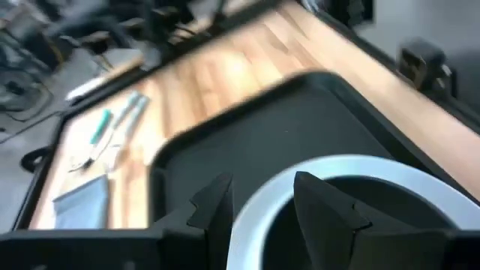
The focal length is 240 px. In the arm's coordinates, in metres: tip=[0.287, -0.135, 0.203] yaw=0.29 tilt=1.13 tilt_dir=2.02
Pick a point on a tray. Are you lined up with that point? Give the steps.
Tray: at (310, 120)
Going straight down, the gripper lands: below the image
Offset right in the image ≈ 0.037 m
Offset up in the image ≈ 0.244 m
Image right, in the arm's axes = (cos(yaw), sin(yaw)) = (cos(0.29), sin(0.29)) = (0.958, 0.286)
Image up, in the arm's axes = (-sin(yaw), cos(yaw)) = (-0.286, 0.958)
Move = offset right · image right + offset up · image up = 0.037 · (0.958, 0.286) + 0.244 · (-0.286, 0.958) = (-0.034, 0.244) m
New position = tip + move = (0.287, -0.135) + (-0.034, 0.244) = (0.253, 0.109) m
Distance to move = √((-0.034)² + 0.244²) = 0.246 m
Lined up (within 0.02 m)? 0.246 ≥ 0.02, so no
